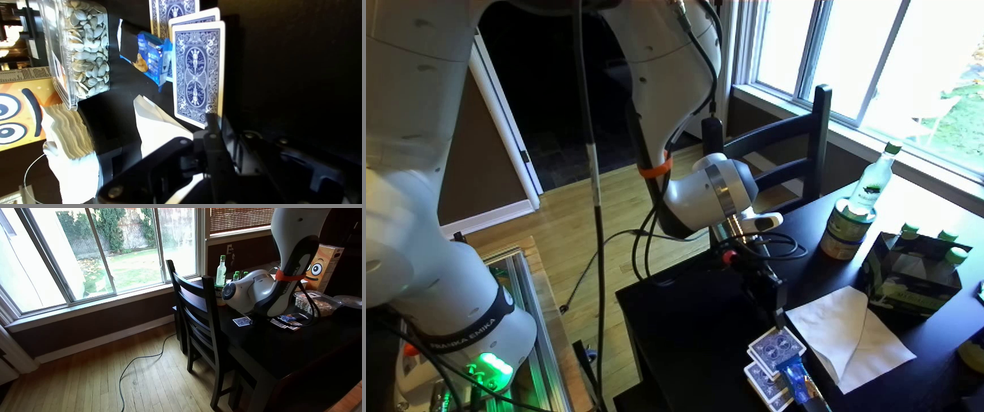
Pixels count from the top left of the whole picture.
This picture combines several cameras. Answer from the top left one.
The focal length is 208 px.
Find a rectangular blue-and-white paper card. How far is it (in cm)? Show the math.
Pixel: (195, 76)
Edges: (197, 126), (198, 22)
Size in pixels = √((198 - 197)² + (126 - 22)²) = 104 px
Physical size ≈ 9.4 cm
Distance from the camera = focal length × physical size / size in pixels = 208 × 9.4 / 104 = 18.8 cm
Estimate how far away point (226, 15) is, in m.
0.164
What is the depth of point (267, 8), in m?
0.139
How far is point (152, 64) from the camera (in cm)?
22.1
